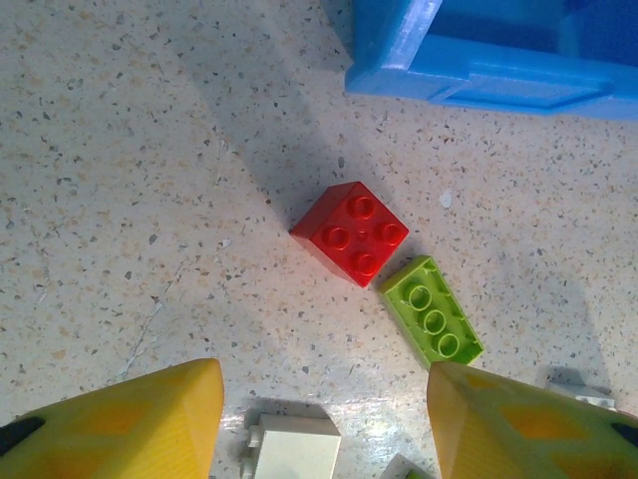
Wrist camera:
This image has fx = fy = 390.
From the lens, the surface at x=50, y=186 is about 16cm away.
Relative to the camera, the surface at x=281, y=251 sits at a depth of 19cm.
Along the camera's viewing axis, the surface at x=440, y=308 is 21cm out.
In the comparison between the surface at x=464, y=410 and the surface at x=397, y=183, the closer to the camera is the surface at x=464, y=410.
